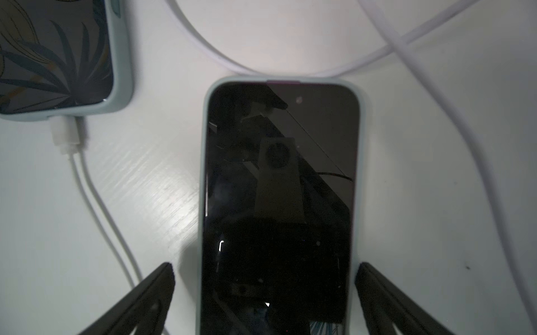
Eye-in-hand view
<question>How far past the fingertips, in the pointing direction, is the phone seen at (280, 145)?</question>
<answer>approx. 2 cm</answer>
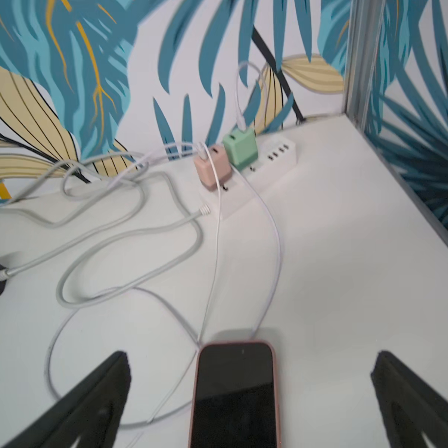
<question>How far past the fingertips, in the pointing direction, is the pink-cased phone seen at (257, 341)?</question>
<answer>approx. 11 cm</answer>
